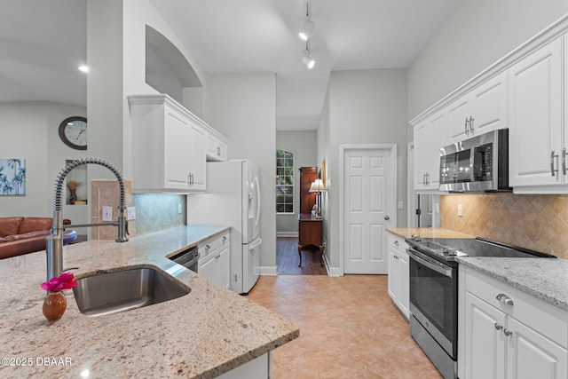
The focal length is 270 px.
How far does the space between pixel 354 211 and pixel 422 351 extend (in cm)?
232

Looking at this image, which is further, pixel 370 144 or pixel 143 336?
pixel 370 144

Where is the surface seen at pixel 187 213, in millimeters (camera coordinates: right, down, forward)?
(-1313, 327, 3654)

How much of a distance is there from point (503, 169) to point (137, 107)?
116 inches

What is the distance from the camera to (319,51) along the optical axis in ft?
12.4

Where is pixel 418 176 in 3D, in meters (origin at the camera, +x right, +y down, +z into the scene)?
(1.51, -0.15, 3.01)

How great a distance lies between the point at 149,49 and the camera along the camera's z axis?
3523 millimetres

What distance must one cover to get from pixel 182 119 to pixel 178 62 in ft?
4.54

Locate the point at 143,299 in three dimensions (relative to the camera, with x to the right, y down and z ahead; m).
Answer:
(-0.78, 0.61, 1.48)

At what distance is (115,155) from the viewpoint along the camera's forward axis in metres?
2.39

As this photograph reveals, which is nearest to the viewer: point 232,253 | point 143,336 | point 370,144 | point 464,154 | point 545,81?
point 143,336

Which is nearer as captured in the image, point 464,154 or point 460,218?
point 464,154

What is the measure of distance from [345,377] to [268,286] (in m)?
2.00

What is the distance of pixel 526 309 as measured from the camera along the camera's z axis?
1243 millimetres

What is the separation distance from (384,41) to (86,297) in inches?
160

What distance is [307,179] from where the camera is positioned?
7.51 metres

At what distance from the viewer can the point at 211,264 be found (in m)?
2.89

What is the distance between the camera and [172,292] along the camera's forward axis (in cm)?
133

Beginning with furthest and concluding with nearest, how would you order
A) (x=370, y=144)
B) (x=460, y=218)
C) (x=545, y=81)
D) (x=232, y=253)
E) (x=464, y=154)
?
(x=370, y=144) → (x=232, y=253) → (x=460, y=218) → (x=464, y=154) → (x=545, y=81)

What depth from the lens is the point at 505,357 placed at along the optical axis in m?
1.37

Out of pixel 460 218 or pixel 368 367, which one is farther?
pixel 460 218

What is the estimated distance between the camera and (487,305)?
4.91 ft

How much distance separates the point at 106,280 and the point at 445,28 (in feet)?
13.3
